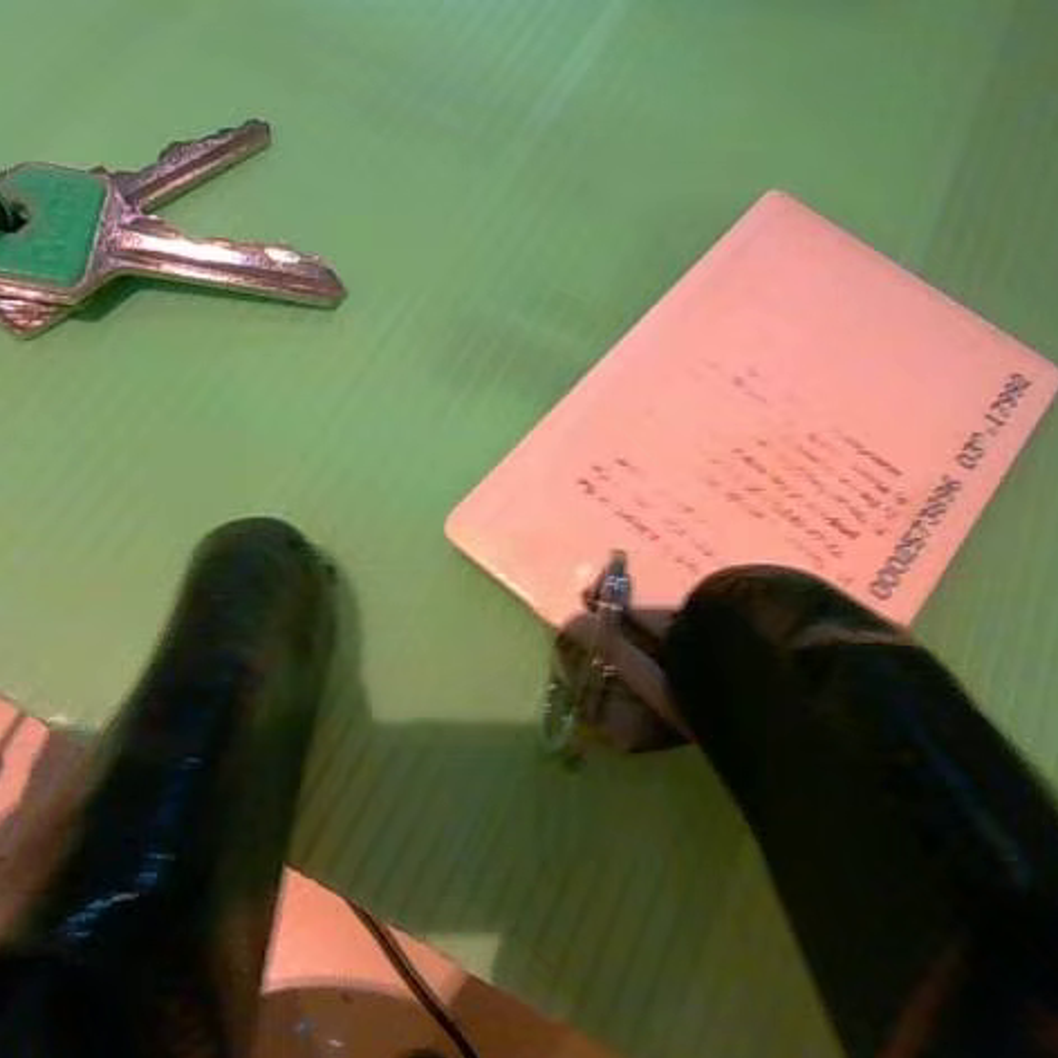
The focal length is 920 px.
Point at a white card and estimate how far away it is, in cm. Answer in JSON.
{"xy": [758, 438], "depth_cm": 12.5}
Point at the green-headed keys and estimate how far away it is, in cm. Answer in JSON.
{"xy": [63, 218], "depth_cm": 13.0}
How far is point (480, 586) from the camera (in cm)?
11.8
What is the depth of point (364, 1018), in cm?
60.9
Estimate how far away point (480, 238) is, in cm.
14.3
